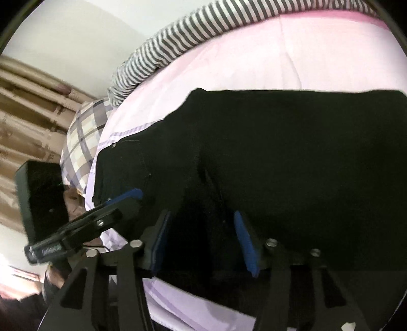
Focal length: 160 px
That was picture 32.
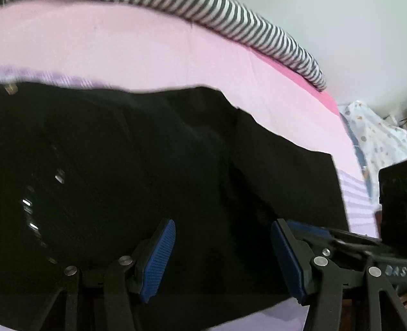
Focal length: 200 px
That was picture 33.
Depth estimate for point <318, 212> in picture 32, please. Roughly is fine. The camera is 4 inches from point <318, 212> in picture 32.
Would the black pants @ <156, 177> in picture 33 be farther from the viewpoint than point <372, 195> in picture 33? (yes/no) no
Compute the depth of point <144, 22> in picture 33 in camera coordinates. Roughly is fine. Maybe 10 inches.
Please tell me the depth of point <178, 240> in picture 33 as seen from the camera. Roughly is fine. 6 inches, roughly.
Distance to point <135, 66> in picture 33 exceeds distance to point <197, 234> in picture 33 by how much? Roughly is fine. Roughly 2 inches.
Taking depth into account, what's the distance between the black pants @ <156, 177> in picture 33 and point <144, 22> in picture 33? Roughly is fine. Around 11 inches.
